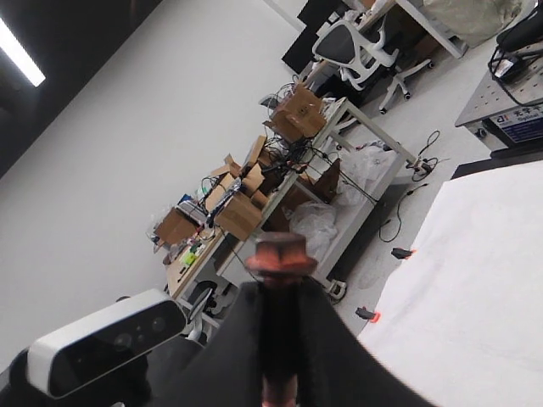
So how far away from us is the point at column 503, row 163 in this picture (m)? -> Maybe 0.71 meters.
What depth would a depth sensor at the camera report for the point at column 313, row 242 (m)? -> I'd estimate 2.75 meters.
Looking at this photo, would you say the point at column 234, row 222 is nearer to the camera than the point at column 498, row 276? True or false? -> False
Depth reading at the point at column 512, row 288 (m)? -> 0.50 meters from the camera.
Guess how far the point at column 433, row 103 is from the lens. Report lengths in m. -> Estimated at 3.13 meters.
In this picture, how far from the camera is the point at column 16, row 136 (m)? -> Somewhere near 3.58 meters.
